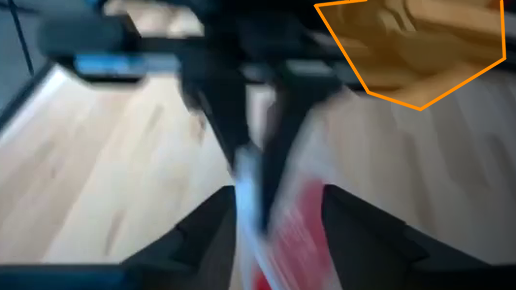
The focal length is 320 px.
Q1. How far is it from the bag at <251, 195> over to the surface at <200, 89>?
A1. 0.052 meters

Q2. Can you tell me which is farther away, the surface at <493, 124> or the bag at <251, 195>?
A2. the surface at <493, 124>

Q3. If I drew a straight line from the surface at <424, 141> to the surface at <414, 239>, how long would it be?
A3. 0.333 meters

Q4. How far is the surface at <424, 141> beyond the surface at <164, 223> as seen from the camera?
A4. 0.100 meters

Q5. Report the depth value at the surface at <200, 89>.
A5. 0.136 meters

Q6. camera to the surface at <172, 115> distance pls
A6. 0.334 meters

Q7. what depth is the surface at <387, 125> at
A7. 0.370 meters

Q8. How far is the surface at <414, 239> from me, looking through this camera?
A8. 0.069 meters

